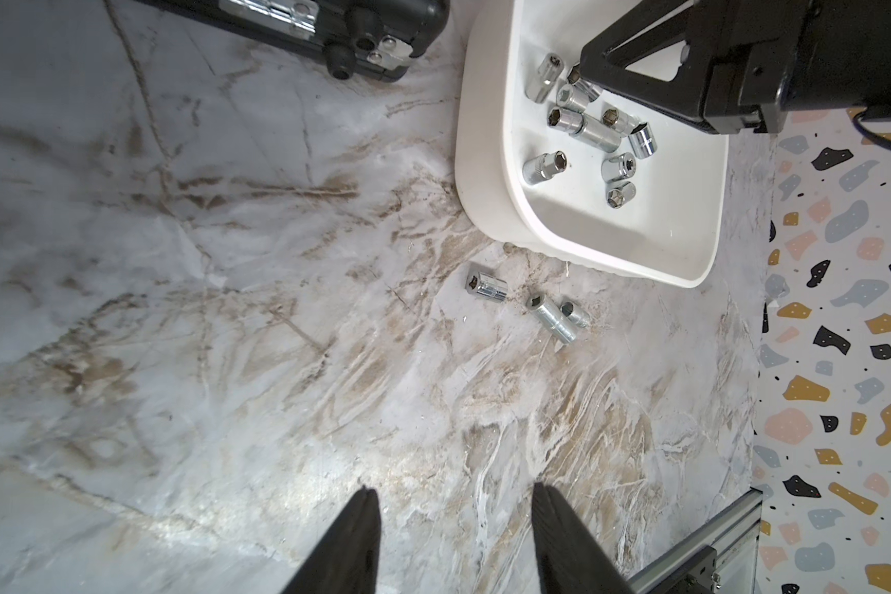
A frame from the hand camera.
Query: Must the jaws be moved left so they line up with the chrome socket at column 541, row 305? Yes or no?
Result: no
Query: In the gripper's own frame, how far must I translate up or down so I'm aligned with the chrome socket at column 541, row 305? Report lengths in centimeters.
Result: 2.5 centimeters down
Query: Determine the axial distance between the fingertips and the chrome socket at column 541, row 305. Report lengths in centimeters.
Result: 16.4 centimeters
